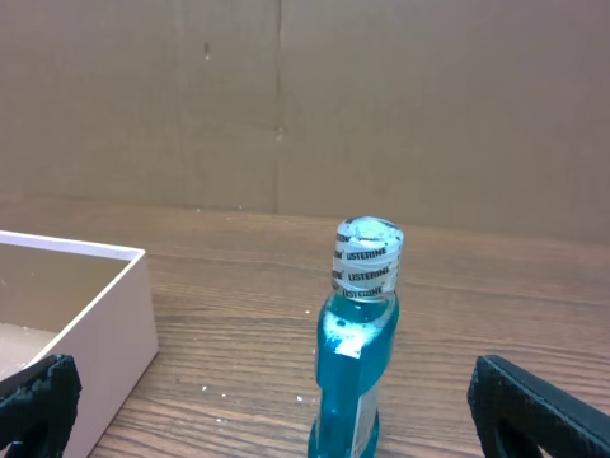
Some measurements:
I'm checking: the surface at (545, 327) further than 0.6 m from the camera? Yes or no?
no
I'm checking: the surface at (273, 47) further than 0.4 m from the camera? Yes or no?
yes
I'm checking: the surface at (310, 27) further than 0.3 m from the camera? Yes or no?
yes
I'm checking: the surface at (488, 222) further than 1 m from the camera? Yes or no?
no
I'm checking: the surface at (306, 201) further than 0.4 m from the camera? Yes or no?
yes
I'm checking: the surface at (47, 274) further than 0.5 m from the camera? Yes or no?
no
